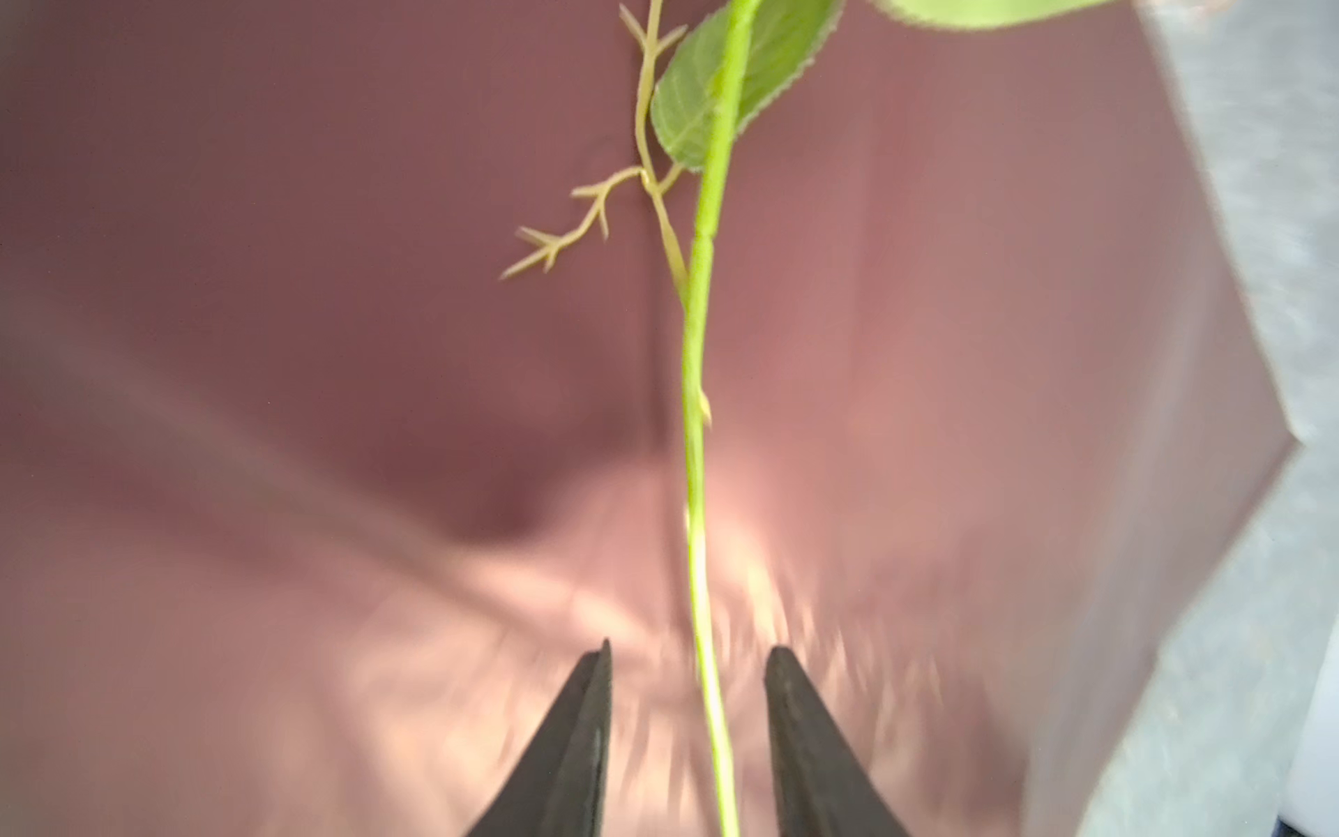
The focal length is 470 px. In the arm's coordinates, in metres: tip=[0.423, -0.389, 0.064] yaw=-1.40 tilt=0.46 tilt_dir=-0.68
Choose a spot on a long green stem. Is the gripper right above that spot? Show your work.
Long green stem: at (690, 446)
Where the gripper would land: (618, 578)
Offset right in the image ≈ 0.019 m
Offset up in the image ≈ 0.035 m
Image right, in the arm's axes = (cos(yaw), sin(yaw)) = (cos(-1.40), sin(-1.40)) = (0.170, -0.985)
Image up, in the arm's axes = (-sin(yaw), cos(yaw)) = (0.985, 0.170)
Move = offset right × image right + offset up × image up = 0.019 × (0.170, -0.985) + 0.035 × (0.985, 0.170) = (0.038, -0.013) m
Goal = tip + move = (0.423, -0.389) + (0.038, -0.013) = (0.461, -0.402) m
Distance to move = √(0.038² + (-0.013)²) = 0.040 m
Lined up (within 0.02 m)? 0.040 ≥ 0.02, so no
